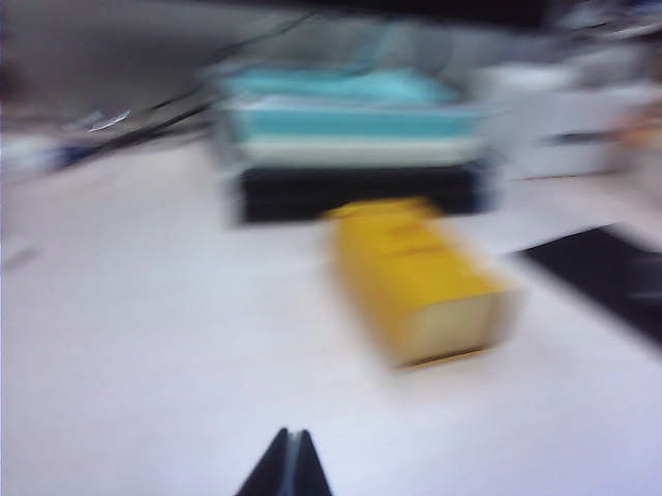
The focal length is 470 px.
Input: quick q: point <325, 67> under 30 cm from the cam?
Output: No
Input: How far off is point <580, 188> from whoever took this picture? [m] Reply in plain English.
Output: Relative to the camera, point <580, 188> sits at a depth of 0.604 m.
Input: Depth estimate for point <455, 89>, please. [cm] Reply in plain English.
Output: Relative to the camera, point <455, 89> sits at a depth of 74.6 cm.
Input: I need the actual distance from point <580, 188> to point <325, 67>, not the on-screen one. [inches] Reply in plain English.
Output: The vector from point <580, 188> to point <325, 67> has a length of 14.2 in.
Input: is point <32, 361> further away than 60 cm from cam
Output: No
